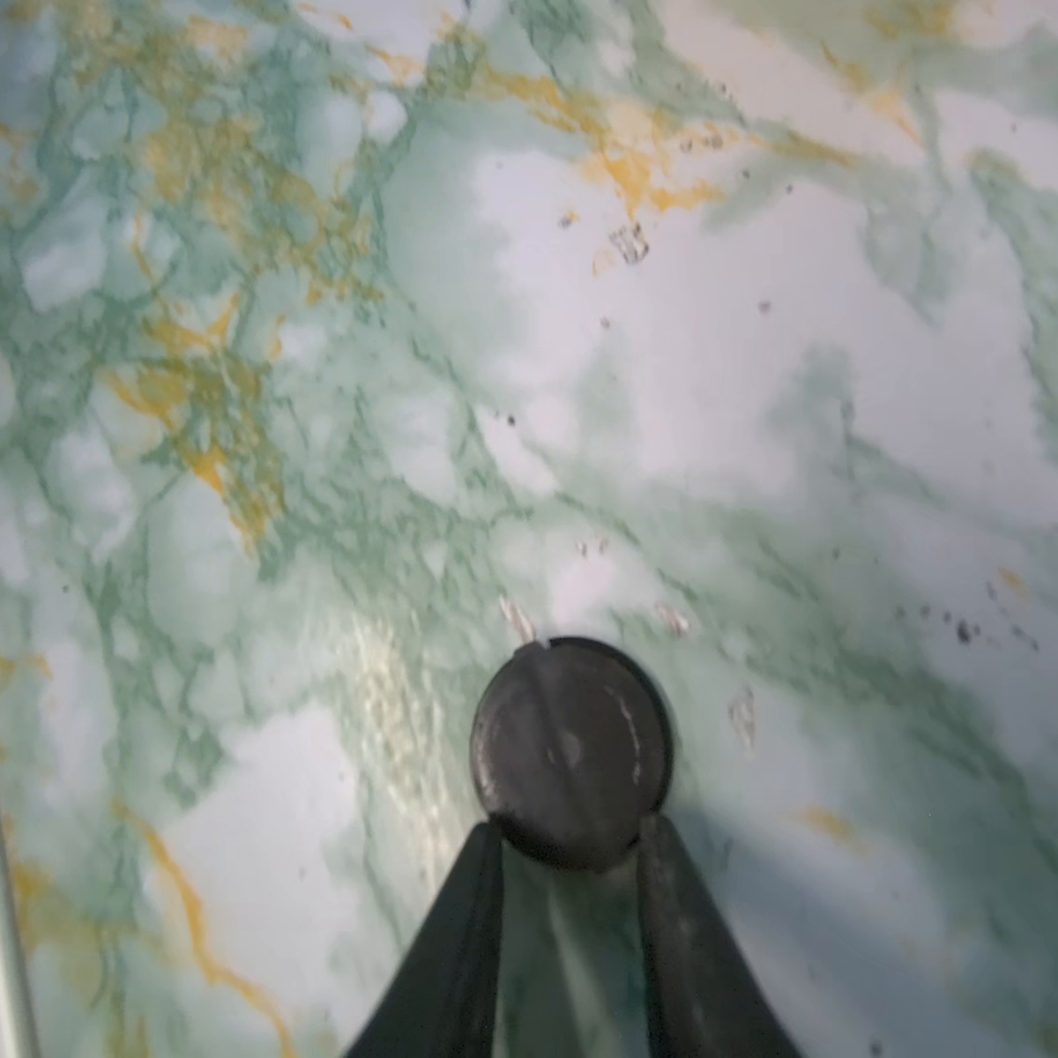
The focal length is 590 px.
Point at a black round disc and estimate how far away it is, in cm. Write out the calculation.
Position in the image: (571, 755)
Edge pixels: (485, 691), (655, 810)
Size in pixels = √((655 − 485)² + (810 − 691)²) = 208 px
Actual size ≈ 3.3 cm
Depth = focal length × actual size ÷ size in pixels = 590 × 3.3 ÷ 208 = 9.4 cm
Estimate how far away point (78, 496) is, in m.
0.126
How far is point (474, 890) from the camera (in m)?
0.080
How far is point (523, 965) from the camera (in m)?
0.096
